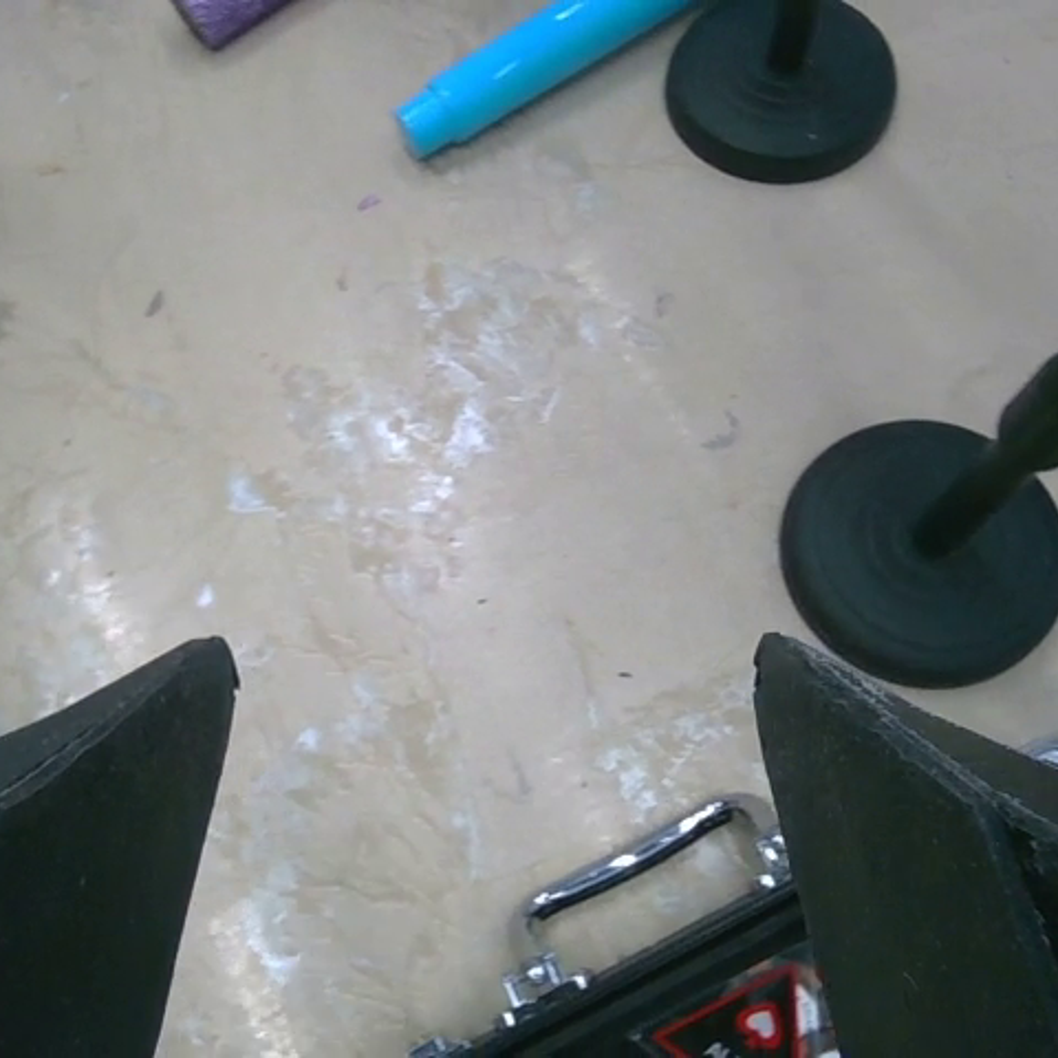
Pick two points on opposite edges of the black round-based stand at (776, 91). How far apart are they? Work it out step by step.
Physical size ≈ 10.6 cm
Edge pixels: (666, 91), (893, 91)
Apparent size = 893 − 666 = 227 px
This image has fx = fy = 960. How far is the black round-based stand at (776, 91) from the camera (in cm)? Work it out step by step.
Depth = focal length × physical size ÷ apparent size = 960 × 10.6 ÷ 227 = 44.8 cm
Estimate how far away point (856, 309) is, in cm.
42.4
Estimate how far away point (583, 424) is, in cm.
41.6
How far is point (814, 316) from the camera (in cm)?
42.5
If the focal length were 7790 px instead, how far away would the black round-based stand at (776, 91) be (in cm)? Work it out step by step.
Depth = focal length × physical size ÷ apparent size = 7790 × 10.6 ÷ 227 = 363.8 cm
